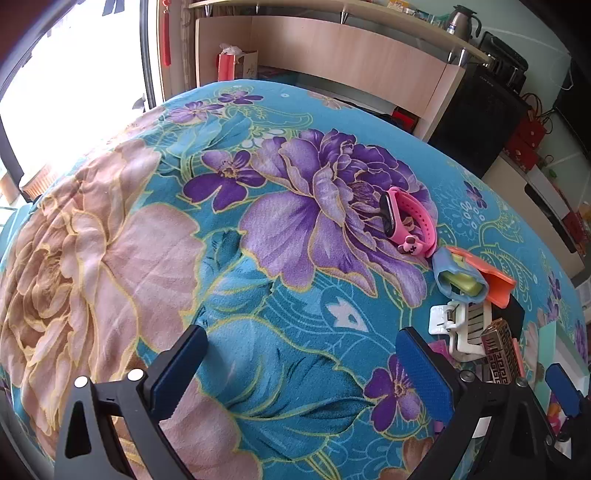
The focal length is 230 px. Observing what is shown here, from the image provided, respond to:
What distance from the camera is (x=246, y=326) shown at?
12.1cm

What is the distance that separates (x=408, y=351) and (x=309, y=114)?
294 millimetres

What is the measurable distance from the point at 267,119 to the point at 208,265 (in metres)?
0.202

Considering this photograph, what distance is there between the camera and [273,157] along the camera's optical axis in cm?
19.6

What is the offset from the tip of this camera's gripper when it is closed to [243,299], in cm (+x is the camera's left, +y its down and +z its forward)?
(3.3, -1.2, -0.2)

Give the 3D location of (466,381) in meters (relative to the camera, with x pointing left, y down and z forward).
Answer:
(-0.063, 0.046, 0.059)

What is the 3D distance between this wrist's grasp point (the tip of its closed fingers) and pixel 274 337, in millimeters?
19

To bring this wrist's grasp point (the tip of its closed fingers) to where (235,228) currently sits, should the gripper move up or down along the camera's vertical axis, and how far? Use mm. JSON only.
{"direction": "up", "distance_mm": 57}

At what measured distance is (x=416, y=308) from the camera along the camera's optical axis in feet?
0.476

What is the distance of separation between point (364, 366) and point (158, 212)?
0.583 feet

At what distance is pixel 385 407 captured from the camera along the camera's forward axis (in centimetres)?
10.6

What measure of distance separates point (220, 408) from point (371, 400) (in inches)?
3.30

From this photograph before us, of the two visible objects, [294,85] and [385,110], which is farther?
[294,85]

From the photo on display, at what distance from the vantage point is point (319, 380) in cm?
11.2

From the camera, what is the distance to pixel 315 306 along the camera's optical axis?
13.4 cm

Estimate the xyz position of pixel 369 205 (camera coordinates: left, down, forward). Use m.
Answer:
(-0.061, -0.048, 0.188)

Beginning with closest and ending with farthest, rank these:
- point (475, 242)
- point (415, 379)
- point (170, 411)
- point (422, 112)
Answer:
point (170, 411), point (415, 379), point (475, 242), point (422, 112)

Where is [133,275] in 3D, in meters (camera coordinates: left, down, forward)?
(0.110, 0.010, 0.120)

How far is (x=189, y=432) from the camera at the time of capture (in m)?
0.084

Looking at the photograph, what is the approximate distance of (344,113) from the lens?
0.278 m

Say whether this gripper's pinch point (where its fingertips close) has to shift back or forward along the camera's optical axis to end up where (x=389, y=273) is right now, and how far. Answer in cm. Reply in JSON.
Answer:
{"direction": "forward", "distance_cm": 2.5}

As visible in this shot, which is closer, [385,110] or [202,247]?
[202,247]

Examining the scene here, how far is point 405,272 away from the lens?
0.159 m

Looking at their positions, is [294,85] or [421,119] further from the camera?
[294,85]

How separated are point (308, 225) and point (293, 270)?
1.53 inches

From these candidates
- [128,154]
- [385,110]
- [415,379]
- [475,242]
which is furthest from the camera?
[385,110]

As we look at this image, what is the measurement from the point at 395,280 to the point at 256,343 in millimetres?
104
